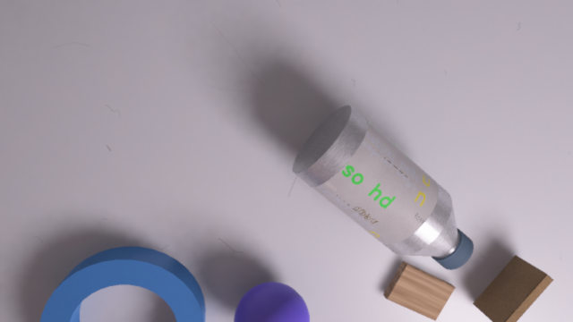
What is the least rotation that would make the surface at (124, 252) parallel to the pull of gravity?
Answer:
0°
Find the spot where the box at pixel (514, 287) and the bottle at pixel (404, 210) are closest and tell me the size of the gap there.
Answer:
6.9 centimeters
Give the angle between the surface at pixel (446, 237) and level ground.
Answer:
32°
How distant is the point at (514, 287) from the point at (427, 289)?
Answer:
7.0 centimeters
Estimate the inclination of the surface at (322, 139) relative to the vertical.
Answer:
0°
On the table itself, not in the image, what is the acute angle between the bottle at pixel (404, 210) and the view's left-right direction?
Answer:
40°
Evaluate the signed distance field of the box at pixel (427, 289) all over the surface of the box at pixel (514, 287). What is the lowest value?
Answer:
2.8 centimeters
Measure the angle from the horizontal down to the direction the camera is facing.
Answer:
76°
